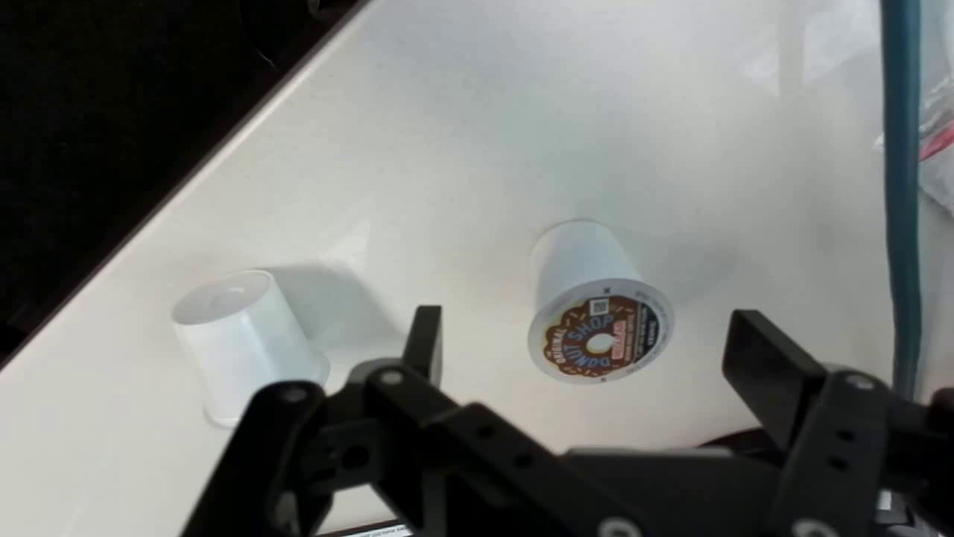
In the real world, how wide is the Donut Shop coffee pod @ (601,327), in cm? 4.5 cm.
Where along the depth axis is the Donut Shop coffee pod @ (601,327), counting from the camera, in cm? 18.0 cm.
